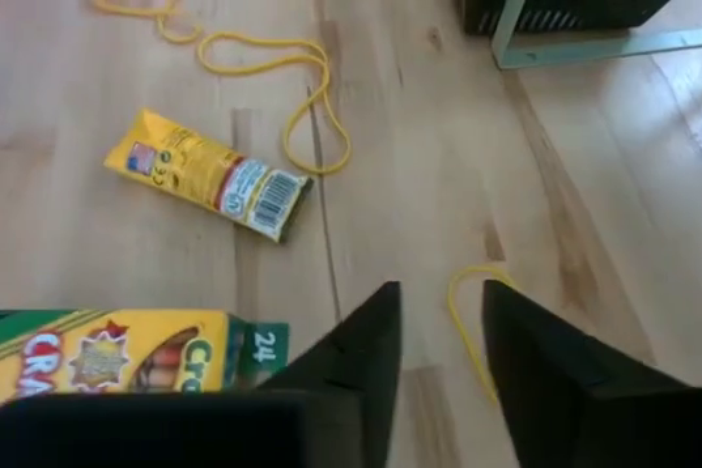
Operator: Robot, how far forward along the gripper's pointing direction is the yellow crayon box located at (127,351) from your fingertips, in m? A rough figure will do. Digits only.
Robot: 0.04
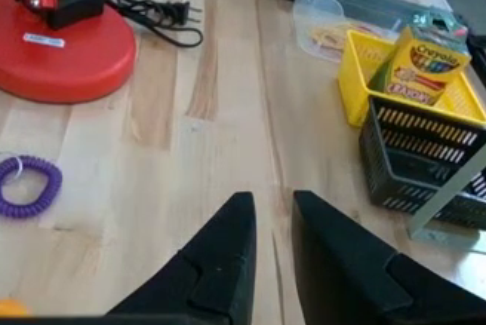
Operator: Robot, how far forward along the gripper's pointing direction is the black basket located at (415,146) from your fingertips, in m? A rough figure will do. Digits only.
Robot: 0.38
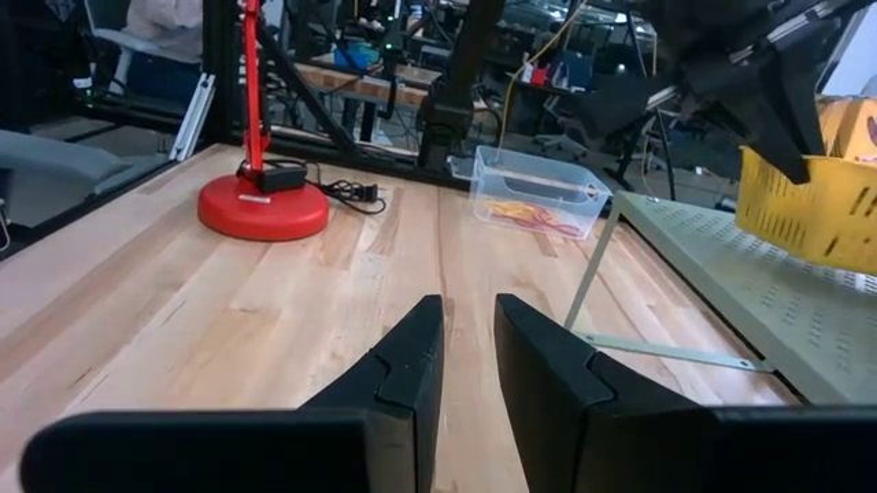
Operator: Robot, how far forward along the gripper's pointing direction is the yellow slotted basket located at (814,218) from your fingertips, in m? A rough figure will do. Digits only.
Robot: 0.14
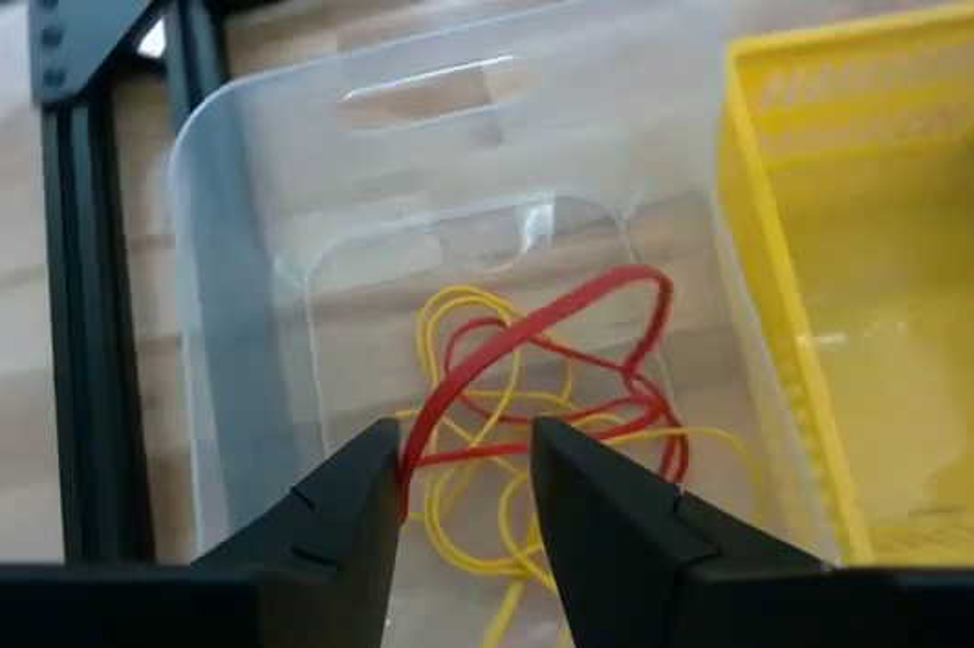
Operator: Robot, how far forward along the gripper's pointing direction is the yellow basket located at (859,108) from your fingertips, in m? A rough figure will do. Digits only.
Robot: 0.10
